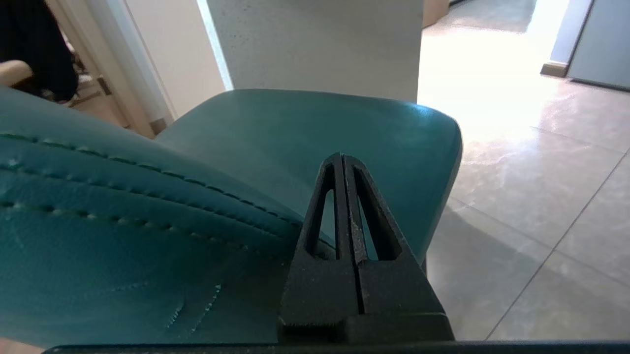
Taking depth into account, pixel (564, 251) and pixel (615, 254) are 12.4 cm apart.
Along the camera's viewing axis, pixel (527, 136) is 132.3 cm out.
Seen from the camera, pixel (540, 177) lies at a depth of 113.5 cm.
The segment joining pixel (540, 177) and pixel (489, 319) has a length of 62.2 cm.
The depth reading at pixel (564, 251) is 90.0 cm.
